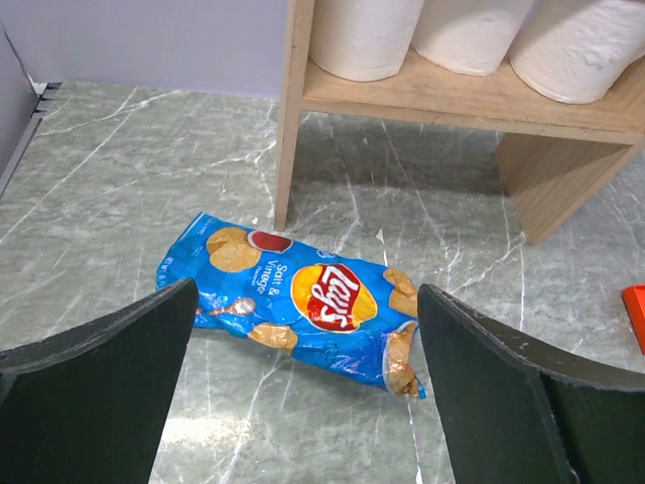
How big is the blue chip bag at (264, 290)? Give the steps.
Physical size ≈ 27.2 cm
Edge pixels: (165, 259), (411, 336)
Size in pixels = sqrt((411 - 165)^2 + (336 - 259)^2) = 258 px
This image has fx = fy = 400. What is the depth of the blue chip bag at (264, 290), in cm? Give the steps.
Distance from the camera = focal length * physical size / size in pixels = 400 * 27.2 / 258 = 42.2 cm
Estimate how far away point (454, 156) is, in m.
0.68
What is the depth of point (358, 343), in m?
0.39
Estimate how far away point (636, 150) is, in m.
0.44
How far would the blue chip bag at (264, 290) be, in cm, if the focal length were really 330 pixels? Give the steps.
Distance from the camera = focal length * physical size / size in pixels = 330 * 27.2 / 258 = 34.8 cm
